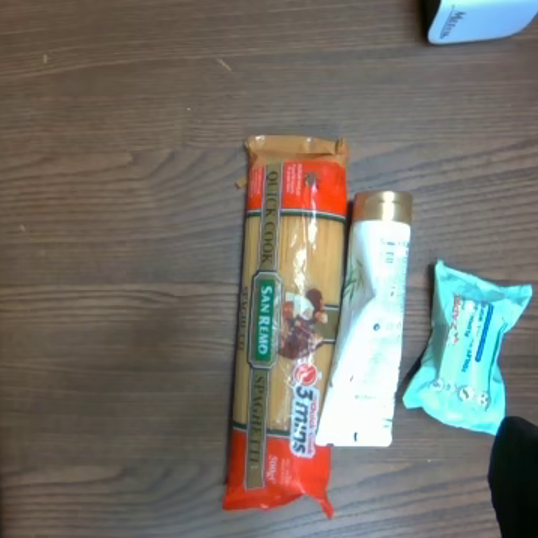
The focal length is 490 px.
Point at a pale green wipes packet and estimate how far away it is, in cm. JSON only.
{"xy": [457, 389], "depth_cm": 39.5}
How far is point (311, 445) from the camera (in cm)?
39.0
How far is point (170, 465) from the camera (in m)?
0.43
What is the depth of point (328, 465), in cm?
40.3
